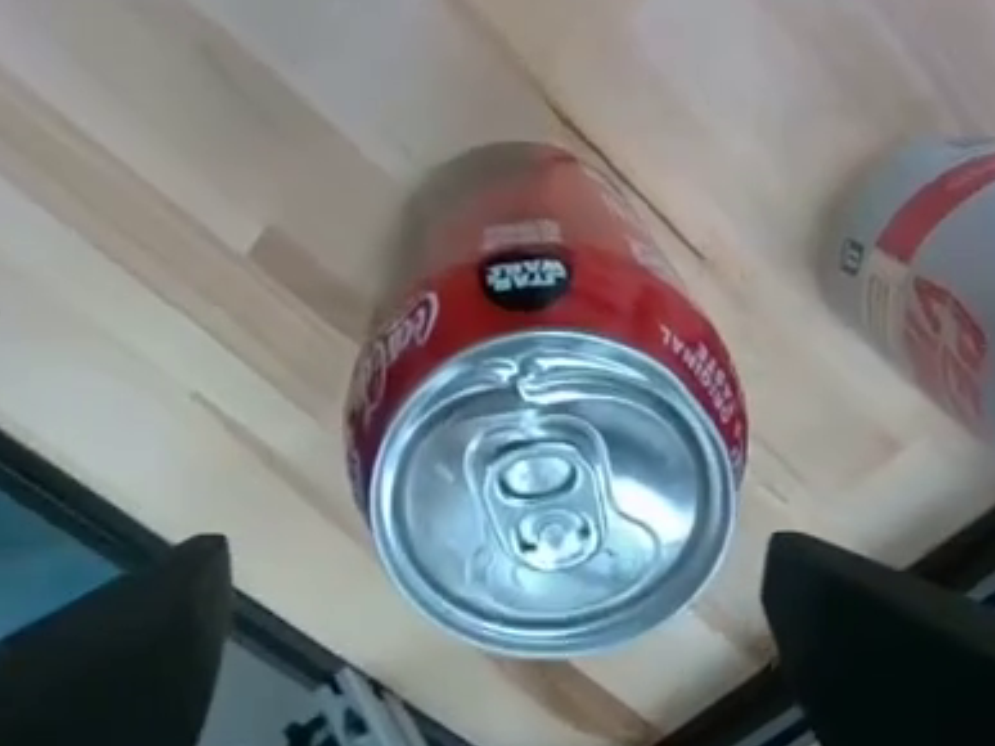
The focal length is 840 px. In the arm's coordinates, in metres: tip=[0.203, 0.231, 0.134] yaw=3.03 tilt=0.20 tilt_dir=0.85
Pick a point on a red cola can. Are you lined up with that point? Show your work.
Red cola can: at (548, 402)
Going straight down, the gripper lands at: (521, 517)
Error right in the picture ≈ 0.003 m
Error up in the picture ≈ 0.017 m
Picture right, in the arm's axes = (cos(yaw), sin(yaw)) = (cos(3.03), sin(3.03)) = (-0.994, 0.111)
Picture up, in the arm's axes = (-sin(yaw), cos(yaw)) = (-0.111, -0.994)
Move = error right × picture right + error up × picture up = 0.003 × (-0.994, 0.111) + 0.017 × (-0.111, -0.994) = (-0.005, -0.017) m
Target = tip + move = (0.203, 0.231) + (-0.005, -0.017) = (0.198, 0.214) m
Length of the move = √((-0.005)² + (-0.017)²) = 0.018 m
Lined up (within 0.02 m)? 0.018 < 0.02, so yes
